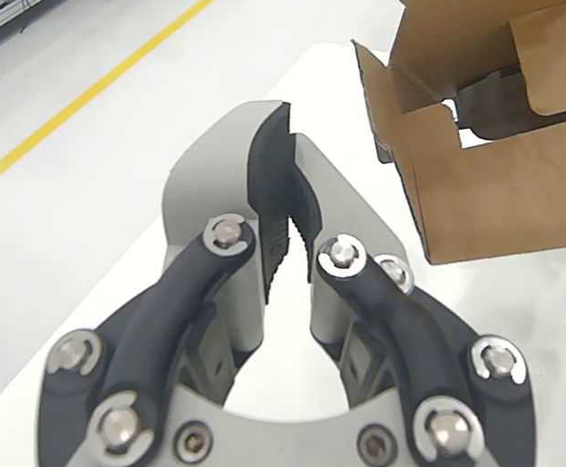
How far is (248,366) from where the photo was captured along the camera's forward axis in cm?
49.0

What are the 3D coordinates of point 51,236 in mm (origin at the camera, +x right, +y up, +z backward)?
(-834, -12, -1581)

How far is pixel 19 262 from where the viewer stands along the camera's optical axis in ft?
5.075

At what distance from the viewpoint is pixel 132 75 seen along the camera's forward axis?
2.032m

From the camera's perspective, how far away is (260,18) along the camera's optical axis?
6.837 feet

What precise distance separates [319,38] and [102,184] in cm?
114.4

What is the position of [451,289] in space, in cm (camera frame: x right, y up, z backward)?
(17.8, -5.9, -47.7)

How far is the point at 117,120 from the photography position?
73.44 inches

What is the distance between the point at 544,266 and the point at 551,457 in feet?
0.583

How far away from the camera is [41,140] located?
1.903m

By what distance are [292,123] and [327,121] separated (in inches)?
2.25

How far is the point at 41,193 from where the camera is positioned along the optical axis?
5.622ft

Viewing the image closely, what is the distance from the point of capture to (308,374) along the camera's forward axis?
18.56 inches

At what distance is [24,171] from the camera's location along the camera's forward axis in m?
1.810

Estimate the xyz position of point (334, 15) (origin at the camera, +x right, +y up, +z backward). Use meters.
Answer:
(0.253, 1.050, -1.959)
